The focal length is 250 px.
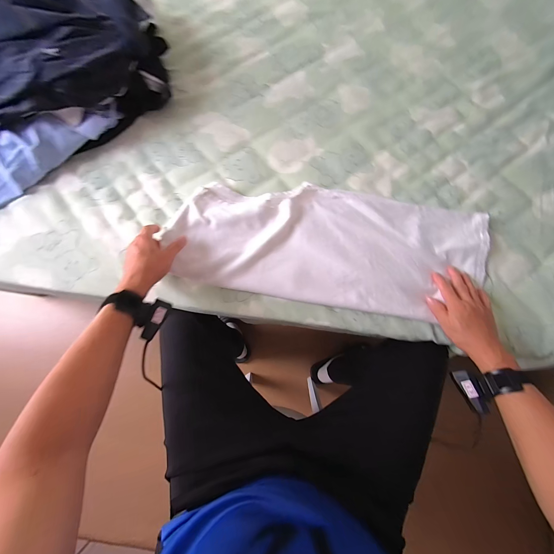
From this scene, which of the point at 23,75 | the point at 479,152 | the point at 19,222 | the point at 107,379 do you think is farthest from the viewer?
the point at 479,152

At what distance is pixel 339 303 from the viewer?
0.528 metres

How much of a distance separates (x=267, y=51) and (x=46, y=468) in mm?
925

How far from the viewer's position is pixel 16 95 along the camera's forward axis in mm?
506

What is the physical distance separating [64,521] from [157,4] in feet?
3.584

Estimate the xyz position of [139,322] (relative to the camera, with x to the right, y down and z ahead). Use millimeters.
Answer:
(-216, 71, 400)

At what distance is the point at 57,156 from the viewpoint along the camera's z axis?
1.888 feet

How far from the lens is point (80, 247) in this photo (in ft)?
1.809

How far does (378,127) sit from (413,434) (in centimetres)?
71.3

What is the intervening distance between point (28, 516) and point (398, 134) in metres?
0.859

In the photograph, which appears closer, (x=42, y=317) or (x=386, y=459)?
(x=386, y=459)

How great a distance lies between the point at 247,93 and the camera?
2.162 feet

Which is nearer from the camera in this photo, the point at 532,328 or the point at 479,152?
the point at 532,328

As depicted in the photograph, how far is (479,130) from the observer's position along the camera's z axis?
65.2cm

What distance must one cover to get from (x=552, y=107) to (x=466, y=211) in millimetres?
392

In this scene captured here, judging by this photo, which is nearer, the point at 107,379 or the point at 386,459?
the point at 107,379

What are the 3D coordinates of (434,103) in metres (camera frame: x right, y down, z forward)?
(0.417, -0.458, 0.672)

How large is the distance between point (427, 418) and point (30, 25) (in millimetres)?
1144

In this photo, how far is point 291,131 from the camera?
0.629m

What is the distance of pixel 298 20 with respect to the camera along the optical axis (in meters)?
0.720

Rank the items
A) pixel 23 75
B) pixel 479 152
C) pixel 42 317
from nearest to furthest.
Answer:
pixel 23 75 → pixel 479 152 → pixel 42 317

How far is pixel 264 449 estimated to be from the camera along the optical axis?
19.37 inches

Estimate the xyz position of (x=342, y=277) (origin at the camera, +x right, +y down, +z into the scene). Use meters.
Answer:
(0.138, 0.000, 0.535)
